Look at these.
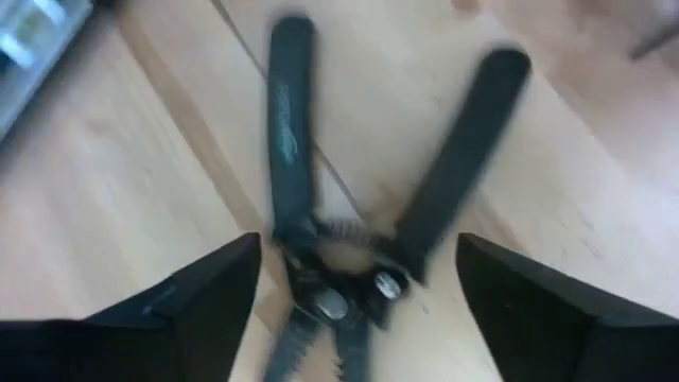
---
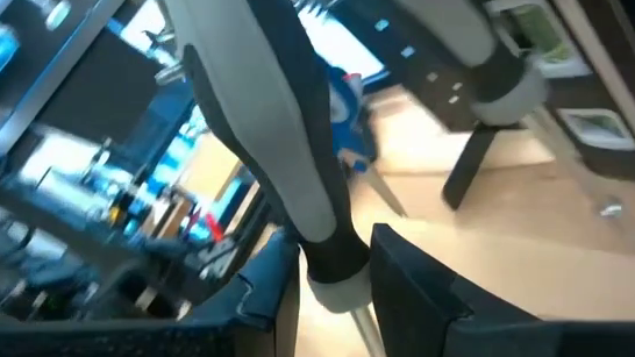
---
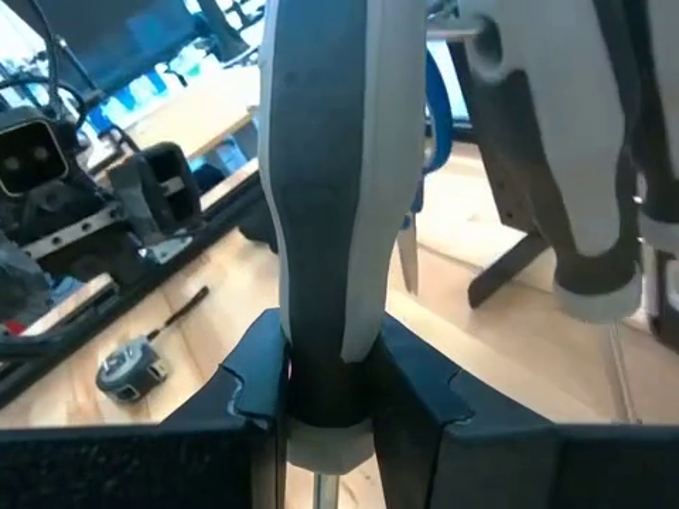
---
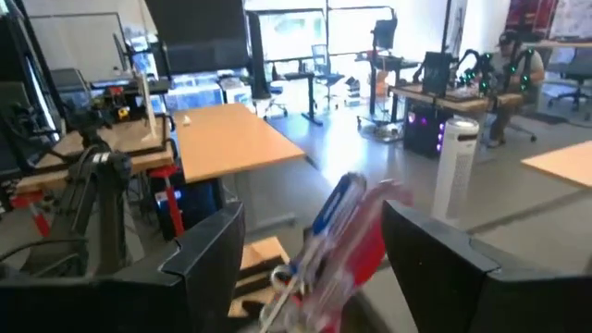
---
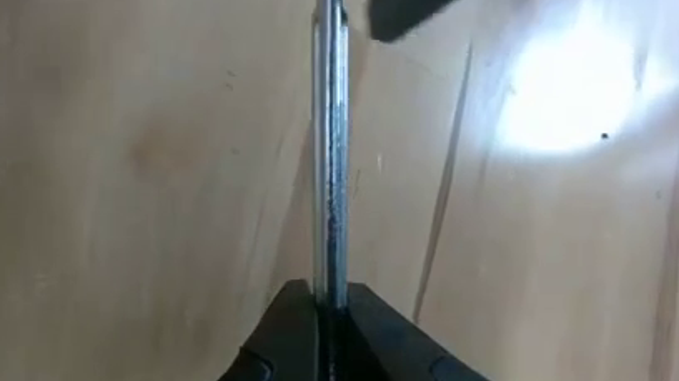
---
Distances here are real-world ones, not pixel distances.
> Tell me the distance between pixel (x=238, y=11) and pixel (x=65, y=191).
~2.1 inches
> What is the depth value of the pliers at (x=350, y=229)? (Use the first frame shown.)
~5.4 inches
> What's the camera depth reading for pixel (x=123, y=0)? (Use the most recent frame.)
~4.1 inches
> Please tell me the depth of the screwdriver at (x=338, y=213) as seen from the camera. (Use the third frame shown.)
~3.1 inches
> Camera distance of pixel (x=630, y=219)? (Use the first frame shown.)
~4.9 inches
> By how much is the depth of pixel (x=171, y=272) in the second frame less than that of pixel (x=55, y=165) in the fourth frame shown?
45.5 inches
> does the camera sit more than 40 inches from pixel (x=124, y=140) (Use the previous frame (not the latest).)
yes
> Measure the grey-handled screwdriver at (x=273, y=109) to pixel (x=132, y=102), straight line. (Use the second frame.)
~157.5 inches
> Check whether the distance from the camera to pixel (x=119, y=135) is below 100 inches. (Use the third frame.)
yes
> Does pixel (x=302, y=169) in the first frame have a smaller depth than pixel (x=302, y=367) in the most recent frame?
no
